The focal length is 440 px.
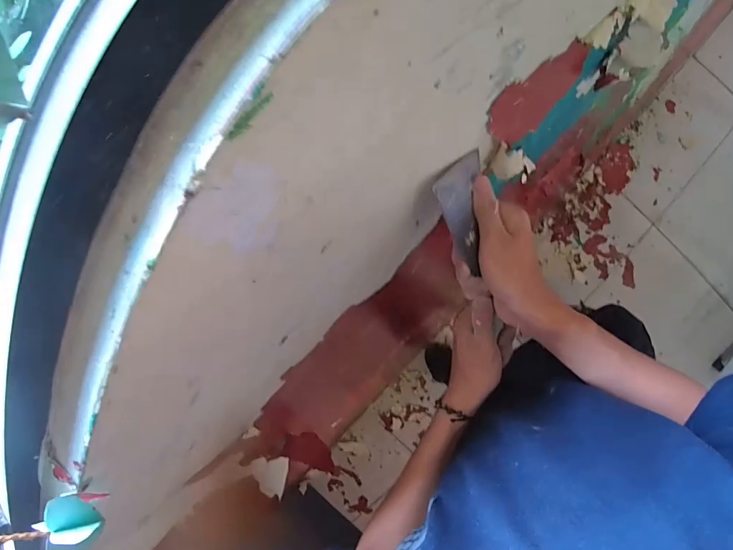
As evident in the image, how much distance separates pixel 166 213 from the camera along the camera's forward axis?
15.0cm

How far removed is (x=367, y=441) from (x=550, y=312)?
1.482 m

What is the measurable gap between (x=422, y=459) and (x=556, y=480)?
0.667 feet

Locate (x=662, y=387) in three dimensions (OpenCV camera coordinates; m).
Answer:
(0.264, 0.101, 0.321)

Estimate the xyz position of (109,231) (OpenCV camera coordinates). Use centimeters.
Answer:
(-11.1, -2.0, 16.4)

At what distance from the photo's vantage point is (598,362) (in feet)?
1.112

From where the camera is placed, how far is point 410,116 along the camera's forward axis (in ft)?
0.734

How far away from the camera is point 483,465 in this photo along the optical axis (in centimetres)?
33.4

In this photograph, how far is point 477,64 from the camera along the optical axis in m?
0.230

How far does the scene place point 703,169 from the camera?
1.139 m

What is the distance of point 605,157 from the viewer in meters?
1.241

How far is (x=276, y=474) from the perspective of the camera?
25.91 inches

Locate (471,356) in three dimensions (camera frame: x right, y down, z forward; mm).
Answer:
(100, 77, 406)

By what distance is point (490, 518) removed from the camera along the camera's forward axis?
0.257 metres
